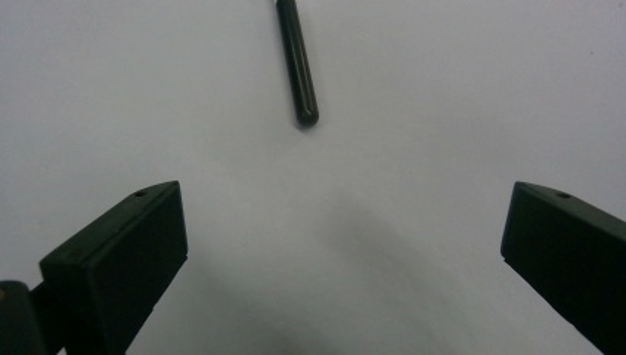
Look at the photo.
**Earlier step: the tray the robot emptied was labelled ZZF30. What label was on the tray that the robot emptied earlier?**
The tray was labelled ZZF30.

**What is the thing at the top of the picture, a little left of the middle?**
A thin dark rod with a rounded end

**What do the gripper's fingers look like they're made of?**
They look like black plastic or dark-coated metal.

**Is the point near x=296, y=62 at less than 20 cm from the camera? True or false?**
true

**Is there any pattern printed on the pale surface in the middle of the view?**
No, it looks plain, with only soft shadows across it.

